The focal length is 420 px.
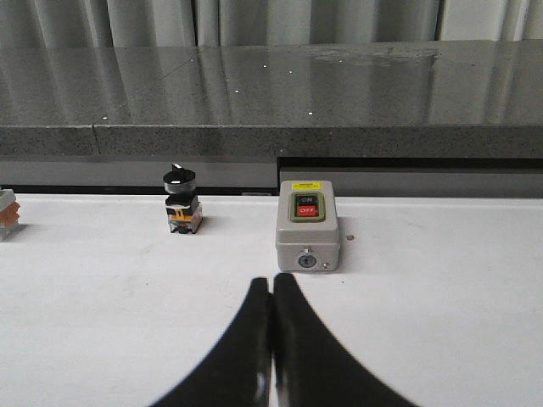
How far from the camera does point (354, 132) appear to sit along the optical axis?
0.48 m

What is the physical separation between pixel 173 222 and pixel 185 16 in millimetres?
746

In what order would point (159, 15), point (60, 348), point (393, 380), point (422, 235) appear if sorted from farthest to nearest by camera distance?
point (159, 15) > point (422, 235) > point (60, 348) > point (393, 380)

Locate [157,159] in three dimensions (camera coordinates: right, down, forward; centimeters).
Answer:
(-14.2, -4.3, 53.2)

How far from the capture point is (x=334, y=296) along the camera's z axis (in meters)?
0.37

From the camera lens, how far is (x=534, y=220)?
0.46 meters

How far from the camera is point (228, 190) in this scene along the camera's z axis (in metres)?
0.55

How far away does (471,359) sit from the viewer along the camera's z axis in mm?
304

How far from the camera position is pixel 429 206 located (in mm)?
496

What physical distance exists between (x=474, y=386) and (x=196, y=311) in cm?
21.5

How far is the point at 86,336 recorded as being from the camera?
1.101 feet

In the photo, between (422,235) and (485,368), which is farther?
(422,235)

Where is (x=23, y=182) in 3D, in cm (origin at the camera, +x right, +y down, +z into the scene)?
(-33.0, -1.5, 56.6)

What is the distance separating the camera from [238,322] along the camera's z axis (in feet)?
0.28

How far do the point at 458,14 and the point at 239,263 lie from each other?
34.64 inches

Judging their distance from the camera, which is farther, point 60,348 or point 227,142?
point 227,142

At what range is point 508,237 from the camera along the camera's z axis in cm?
43.5

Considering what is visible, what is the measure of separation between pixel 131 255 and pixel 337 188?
0.845 ft

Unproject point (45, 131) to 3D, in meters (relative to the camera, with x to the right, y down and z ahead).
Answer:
(-0.273, -0.077, 0.515)

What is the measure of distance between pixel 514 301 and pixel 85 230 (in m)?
0.43

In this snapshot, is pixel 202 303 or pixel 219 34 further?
pixel 219 34

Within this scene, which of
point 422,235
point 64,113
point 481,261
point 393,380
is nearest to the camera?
point 393,380
